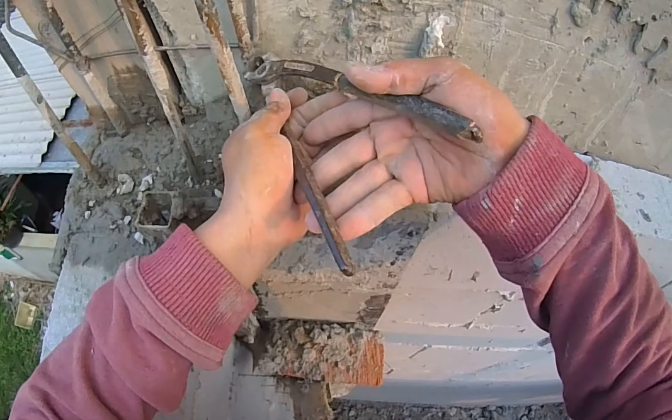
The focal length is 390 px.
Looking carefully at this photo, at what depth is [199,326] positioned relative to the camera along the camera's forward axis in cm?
21.4

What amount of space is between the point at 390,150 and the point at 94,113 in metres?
0.357

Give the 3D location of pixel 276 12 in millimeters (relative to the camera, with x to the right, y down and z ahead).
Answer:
(-43, -167, 291)

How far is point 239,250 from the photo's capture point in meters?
0.225

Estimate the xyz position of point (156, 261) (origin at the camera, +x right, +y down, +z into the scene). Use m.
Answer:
(-0.108, 0.030, 0.216)

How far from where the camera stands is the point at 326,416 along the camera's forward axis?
49.0 centimetres

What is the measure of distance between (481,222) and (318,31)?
209mm

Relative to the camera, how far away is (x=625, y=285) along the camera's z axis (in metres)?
0.182

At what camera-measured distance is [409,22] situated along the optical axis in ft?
0.987

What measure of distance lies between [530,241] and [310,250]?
0.799 ft

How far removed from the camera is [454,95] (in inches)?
7.32

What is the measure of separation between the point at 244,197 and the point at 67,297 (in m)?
0.225

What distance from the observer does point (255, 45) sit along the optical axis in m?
0.320

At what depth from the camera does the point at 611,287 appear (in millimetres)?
181

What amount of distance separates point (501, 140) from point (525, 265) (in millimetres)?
70

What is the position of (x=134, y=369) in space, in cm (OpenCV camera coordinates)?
(-11.8, 9.4, 19.3)

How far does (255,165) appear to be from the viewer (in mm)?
224
